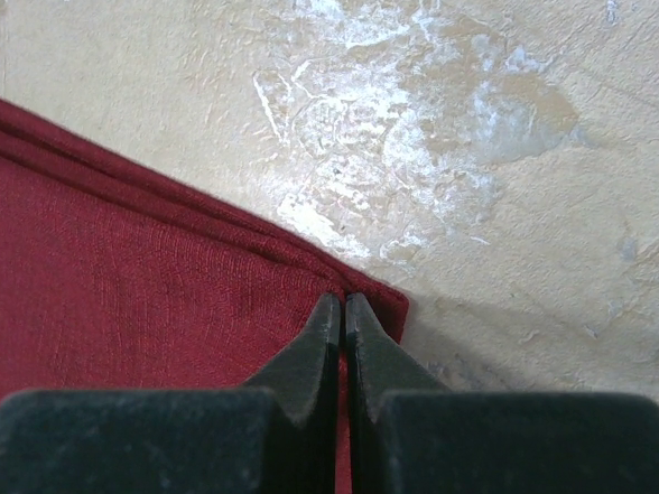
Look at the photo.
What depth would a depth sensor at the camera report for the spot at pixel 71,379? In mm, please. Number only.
209
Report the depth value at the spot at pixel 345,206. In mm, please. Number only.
152
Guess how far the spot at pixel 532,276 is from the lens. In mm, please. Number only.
131
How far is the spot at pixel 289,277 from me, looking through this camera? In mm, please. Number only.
159
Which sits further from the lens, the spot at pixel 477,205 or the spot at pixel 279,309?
spot at pixel 279,309
